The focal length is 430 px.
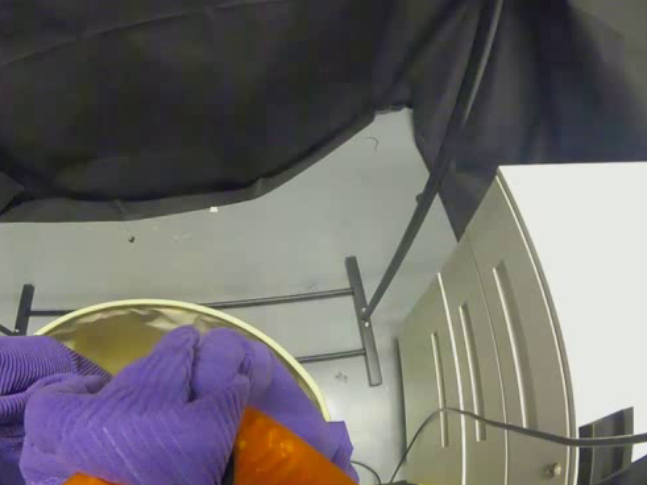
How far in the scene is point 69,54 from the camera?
72.5cm

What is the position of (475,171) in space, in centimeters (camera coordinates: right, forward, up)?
(43.6, 113.0, 21.0)

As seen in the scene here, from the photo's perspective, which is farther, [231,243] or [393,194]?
[393,194]

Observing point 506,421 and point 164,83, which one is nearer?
point 506,421

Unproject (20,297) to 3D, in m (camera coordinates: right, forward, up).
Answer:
(-0.725, 0.832, -0.171)

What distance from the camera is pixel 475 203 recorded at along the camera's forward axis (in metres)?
1.085

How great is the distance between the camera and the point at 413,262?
102.8 cm

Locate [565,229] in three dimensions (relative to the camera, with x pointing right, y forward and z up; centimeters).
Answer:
(25.8, 39.3, 0.8)

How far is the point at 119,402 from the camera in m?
0.102

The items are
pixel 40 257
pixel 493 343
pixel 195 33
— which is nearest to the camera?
pixel 493 343

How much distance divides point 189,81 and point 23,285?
714 mm

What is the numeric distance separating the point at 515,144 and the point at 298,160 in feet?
1.993

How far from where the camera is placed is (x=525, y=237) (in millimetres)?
397

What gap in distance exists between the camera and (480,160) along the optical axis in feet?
3.681

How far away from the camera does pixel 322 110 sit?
43.18 inches

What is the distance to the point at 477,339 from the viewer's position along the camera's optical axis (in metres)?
0.497

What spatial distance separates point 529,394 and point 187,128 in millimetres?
941

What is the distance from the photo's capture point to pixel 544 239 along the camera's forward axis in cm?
38.4

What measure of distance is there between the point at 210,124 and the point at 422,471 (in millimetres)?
962

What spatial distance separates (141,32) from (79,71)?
0.596 ft

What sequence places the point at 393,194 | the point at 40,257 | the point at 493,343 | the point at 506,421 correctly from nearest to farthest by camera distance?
the point at 506,421, the point at 493,343, the point at 40,257, the point at 393,194

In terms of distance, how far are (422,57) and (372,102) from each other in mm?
231

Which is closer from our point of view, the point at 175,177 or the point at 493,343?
the point at 493,343
